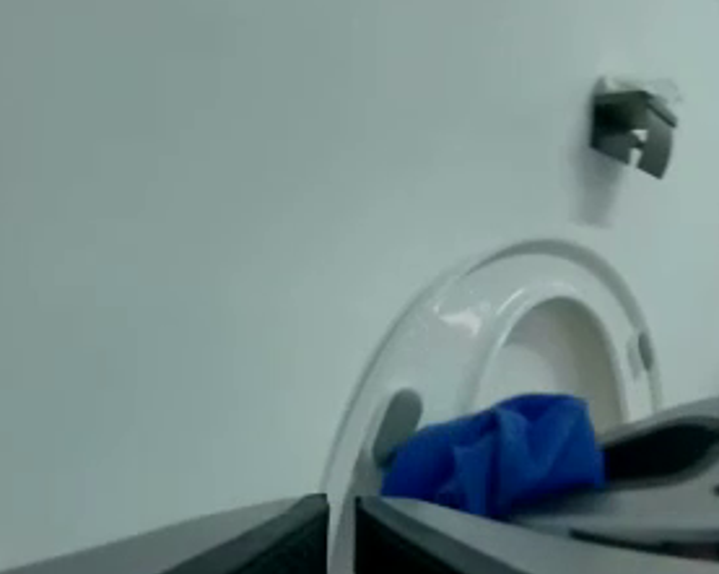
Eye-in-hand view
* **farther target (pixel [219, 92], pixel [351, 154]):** pixel [351, 154]
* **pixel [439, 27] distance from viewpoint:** 462 mm
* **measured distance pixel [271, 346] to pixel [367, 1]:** 424 mm
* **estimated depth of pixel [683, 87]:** 815 mm
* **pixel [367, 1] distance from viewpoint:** 411 mm
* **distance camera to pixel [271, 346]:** 434 mm
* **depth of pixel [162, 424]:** 388 mm
